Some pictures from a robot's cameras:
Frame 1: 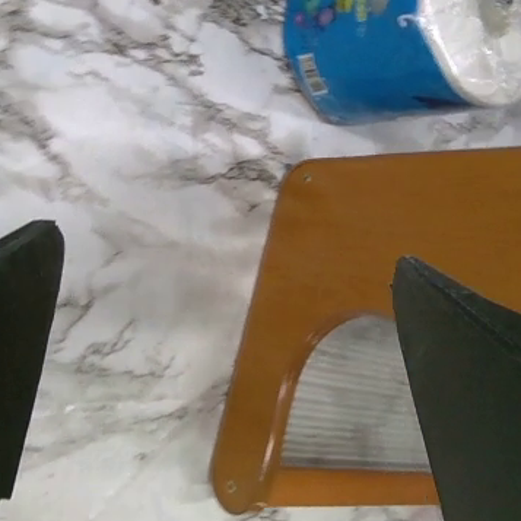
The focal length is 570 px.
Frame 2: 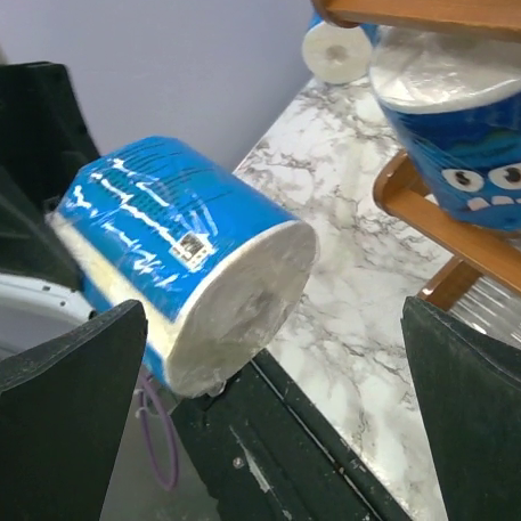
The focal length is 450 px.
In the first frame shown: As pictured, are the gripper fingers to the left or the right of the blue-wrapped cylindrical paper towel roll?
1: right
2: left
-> 2
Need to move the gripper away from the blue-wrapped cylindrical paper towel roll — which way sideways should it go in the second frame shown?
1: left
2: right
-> 1
